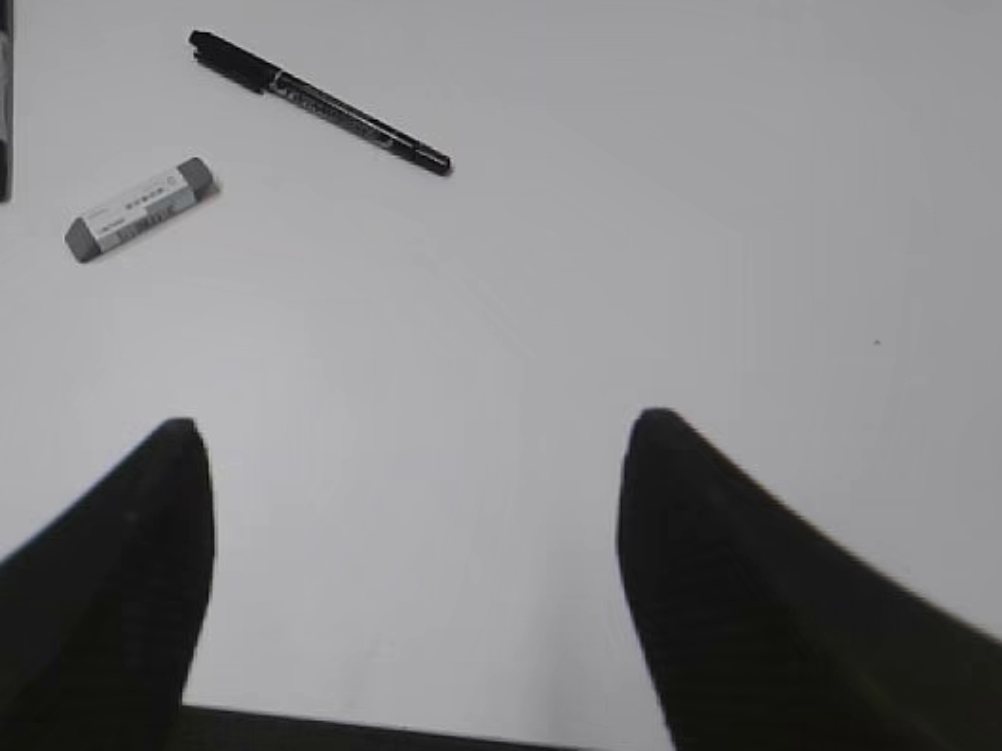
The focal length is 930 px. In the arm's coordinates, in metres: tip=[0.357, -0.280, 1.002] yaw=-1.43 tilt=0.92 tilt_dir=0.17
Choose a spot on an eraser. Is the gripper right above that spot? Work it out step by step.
Eraser: at (143, 209)
Where the gripper would land: (437, 678)
Offset right in the image ≈ -0.117 m
Offset up in the image ≈ 0.181 m
Image right, in the arm's axes = (cos(yaw), sin(yaw)) = (cos(-1.43), sin(-1.43)) = (0.140, -0.990)
Image up, in the arm's axes = (-sin(yaw), cos(yaw)) = (0.990, 0.140)
Move = offset right × image right + offset up × image up = -0.117 × (0.140, -0.990) + 0.181 × (0.990, 0.140) = (0.163, 0.141) m
Target = tip + move = (0.357, -0.280) + (0.163, 0.141) = (0.520, -0.139) m
Length of the move = √(0.163² + 0.141²) = 0.216 m
Lined up (within 0.02 m)? 0.216 ≥ 0.02, so no
